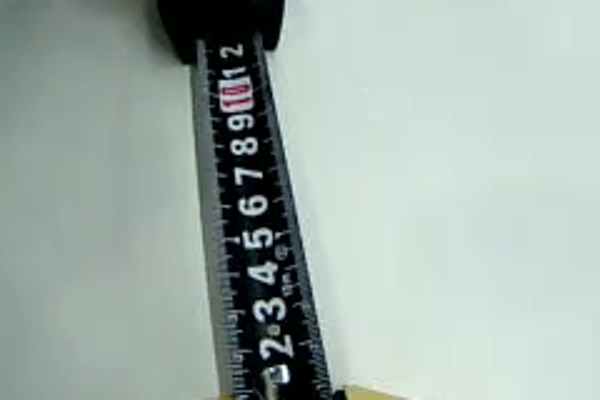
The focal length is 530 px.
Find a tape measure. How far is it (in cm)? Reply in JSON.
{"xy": [266, 321], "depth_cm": 12.6}
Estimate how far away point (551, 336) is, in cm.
13.1
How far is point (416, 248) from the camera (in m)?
0.149
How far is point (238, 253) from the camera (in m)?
0.138
